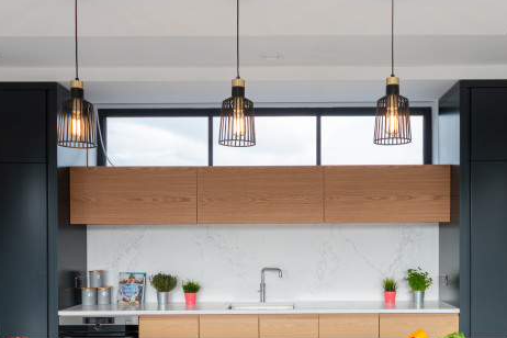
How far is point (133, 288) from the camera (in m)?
4.621
